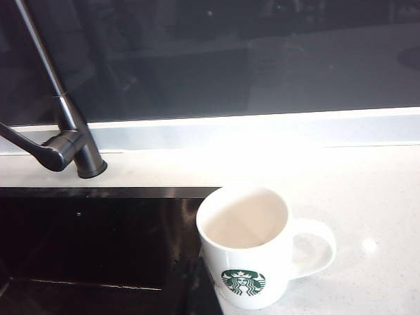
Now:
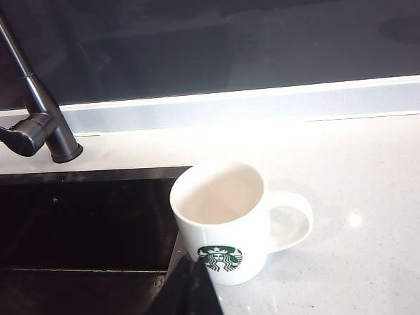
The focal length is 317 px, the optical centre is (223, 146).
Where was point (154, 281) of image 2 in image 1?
hidden
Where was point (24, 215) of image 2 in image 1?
[49, 229]
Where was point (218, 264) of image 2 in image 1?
[241, 288]
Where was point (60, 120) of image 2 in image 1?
[88, 137]
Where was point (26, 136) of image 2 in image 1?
[57, 152]
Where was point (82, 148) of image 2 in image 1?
[106, 164]
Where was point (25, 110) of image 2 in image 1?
[55, 126]
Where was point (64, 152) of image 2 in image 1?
[89, 168]
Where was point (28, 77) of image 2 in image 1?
[61, 96]
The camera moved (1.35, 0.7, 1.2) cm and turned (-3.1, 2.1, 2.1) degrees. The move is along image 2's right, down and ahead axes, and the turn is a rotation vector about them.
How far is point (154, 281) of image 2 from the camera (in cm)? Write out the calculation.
Same point in image 1: hidden, so can't triangulate
Depth by eye ≈ 31.4 cm
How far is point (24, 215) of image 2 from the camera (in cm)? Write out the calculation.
Same point in image 1: (49, 229)
Lens distortion: small
Corrected for the turn = (49, 229) rotated by (3.1, -2.1, -2.1) degrees = (39, 219)
Parallax in x = 39 - 24 = 15 px
Pixels from centre = 39 - 223 = -184 px
Depth = (focal length × move right - pixels from centre × move ahead) / parallax = (317 × 1.35 - (-184) × 1.2) / 15 = (427.95 - (-220.8)) / 15 = 648.75 / 15 = 43.2 cm
